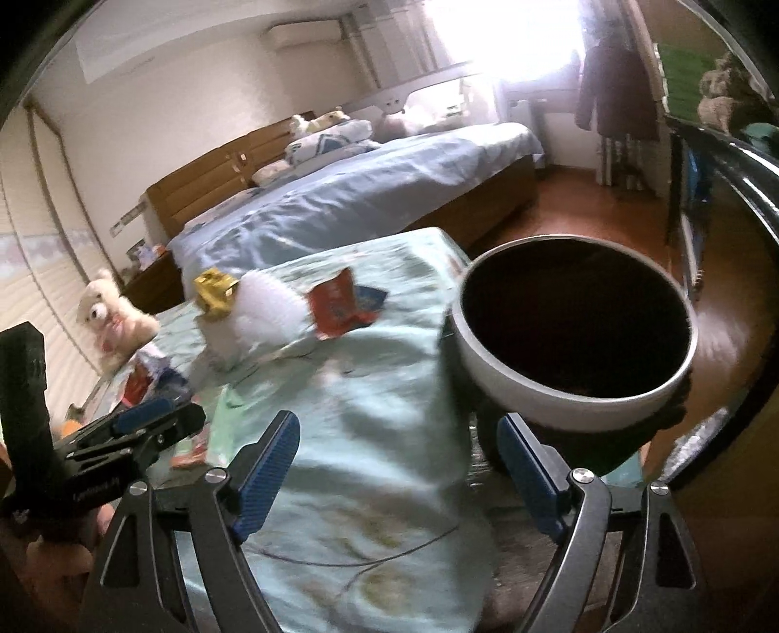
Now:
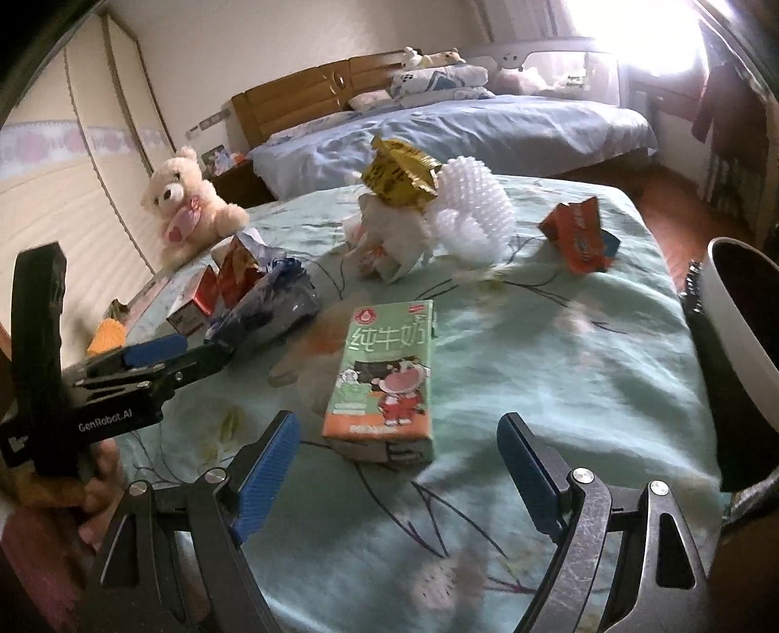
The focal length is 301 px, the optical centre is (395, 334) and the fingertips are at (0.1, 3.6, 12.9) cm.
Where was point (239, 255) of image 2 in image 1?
[141, 367]
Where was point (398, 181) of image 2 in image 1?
[209, 304]
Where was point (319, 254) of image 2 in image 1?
[197, 354]
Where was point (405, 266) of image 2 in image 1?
[229, 360]
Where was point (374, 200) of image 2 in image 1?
[202, 319]
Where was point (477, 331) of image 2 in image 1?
[266, 396]
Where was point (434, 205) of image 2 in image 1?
[233, 316]
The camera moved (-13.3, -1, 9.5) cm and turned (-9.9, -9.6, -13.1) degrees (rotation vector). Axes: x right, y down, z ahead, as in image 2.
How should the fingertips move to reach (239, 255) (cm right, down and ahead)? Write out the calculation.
In image 1: (141, 367)
Lens distortion: too large to triangulate
Depth by eye: about 23.8 cm
Right of the camera: about -14.0 cm
Down from the camera: about -7.1 cm
Offset = (right, down, depth) - fingertips = (-14.0, -7.1, 23.8) - (0.1, 3.6, 12.9) = (-14.1, -10.7, 10.9) cm
Is that point where the fingertips would close? no
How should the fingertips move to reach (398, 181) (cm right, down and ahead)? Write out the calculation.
In image 1: (209, 304)
Lens distortion: too large to triangulate
Depth by eye: about 19.3 cm
Right of the camera: about 0.2 cm
Down from the camera: about -10.8 cm
Offset = (right, down, depth) - fingertips = (0.2, -10.8, 19.3) - (0.1, 3.6, 12.9) = (0.1, -14.4, 6.4) cm
Is that point where the fingertips would close? no
